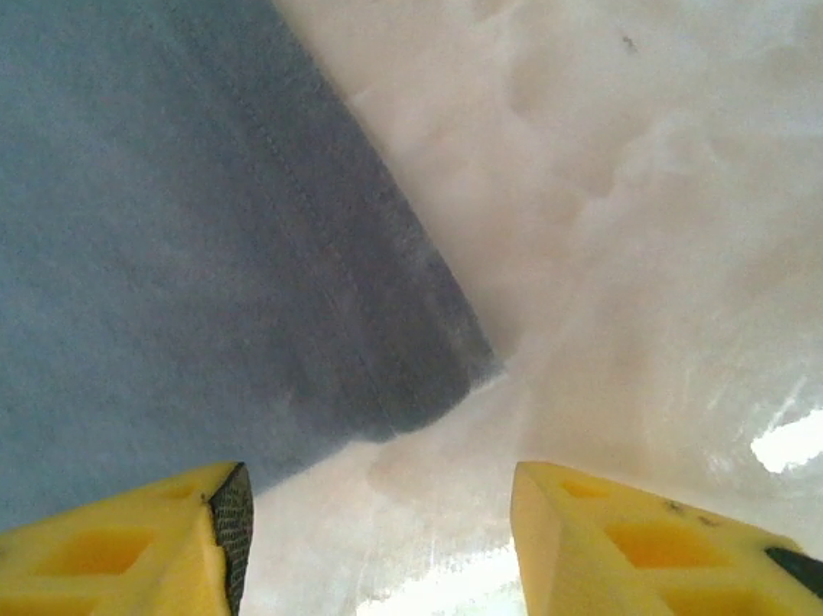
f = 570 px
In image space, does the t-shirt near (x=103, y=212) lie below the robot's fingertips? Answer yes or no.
No.

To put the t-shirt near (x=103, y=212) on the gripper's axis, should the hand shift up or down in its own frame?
Move the gripper up.

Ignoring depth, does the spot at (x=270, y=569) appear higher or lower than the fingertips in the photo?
In the photo, the spot at (x=270, y=569) appears lower than the fingertips.

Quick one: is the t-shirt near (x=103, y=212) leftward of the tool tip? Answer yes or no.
yes

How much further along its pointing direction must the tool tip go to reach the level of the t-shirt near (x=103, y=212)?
1.8 in in the pointing direction.

